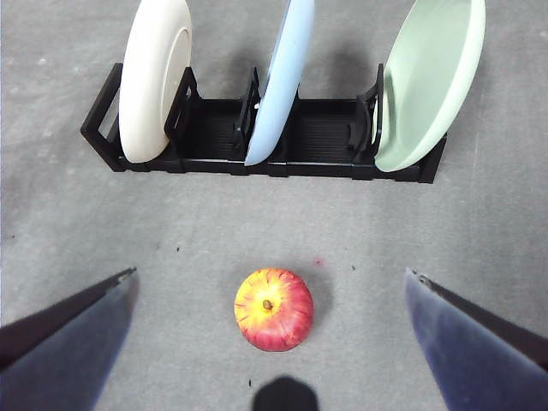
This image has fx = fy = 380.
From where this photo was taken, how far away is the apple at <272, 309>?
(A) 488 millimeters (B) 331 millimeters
(B) 331 millimeters
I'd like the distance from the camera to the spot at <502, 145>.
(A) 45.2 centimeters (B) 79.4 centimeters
(A) 45.2 centimeters
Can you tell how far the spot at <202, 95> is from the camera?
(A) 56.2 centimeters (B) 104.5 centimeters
(A) 56.2 centimeters
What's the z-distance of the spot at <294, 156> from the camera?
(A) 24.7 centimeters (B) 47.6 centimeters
(B) 47.6 centimeters
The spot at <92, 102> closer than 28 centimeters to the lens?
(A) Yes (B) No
(B) No
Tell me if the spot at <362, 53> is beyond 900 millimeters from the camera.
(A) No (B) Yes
(A) No
